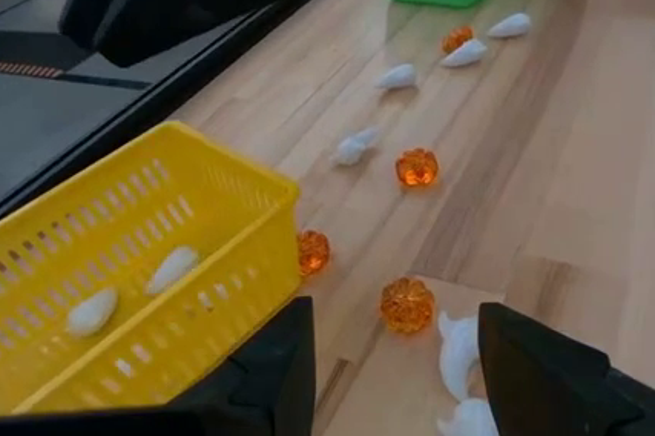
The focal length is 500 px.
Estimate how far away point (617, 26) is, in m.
0.349
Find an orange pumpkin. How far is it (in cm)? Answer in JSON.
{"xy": [405, 303], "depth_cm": 20.5}
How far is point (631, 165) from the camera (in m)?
0.251
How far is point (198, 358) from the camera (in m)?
0.201
